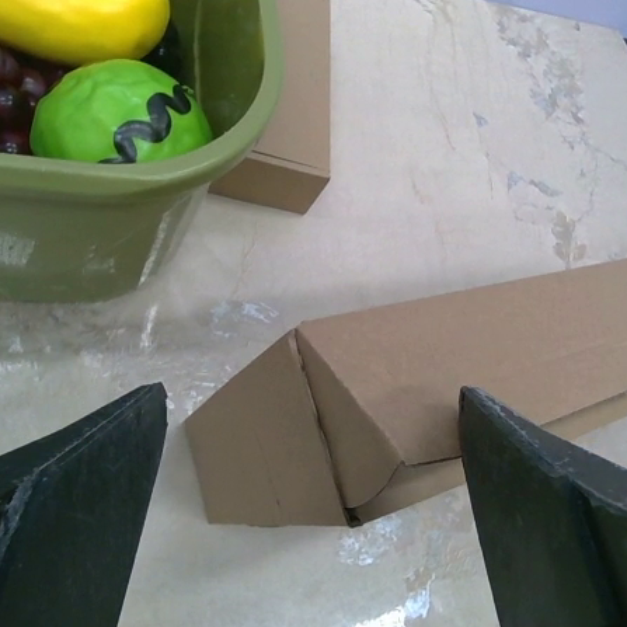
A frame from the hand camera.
Q: gap between jaw tips and the paper box at (333, 432) (mm)? Roughly is fine. Use a full sentence.
A: The paper box at (333, 432) lies roughly 19 millimeters from the fingertips.
Q: Does the end effector need a leftward or rightward shift to align with the yellow mango? Use a full sentence.
A: To line up with the yellow mango, the gripper must shift left.
Q: Say whether the arm needs to shift left or right to align with the green fruit. Use a full sentence.
A: To grasp the green fruit, the jaws have to slide left.
Q: Going 300 millimeters along the direction the fingers point: short of the yellow mango still?
A: no
Q: How far forward of the tool tip is the green fruit, along the tool axis (mm)? Roughly is fine. Use a full sentence.
A: For the fingertips to be even with the green fruit, the arm must advance 134 millimeters.
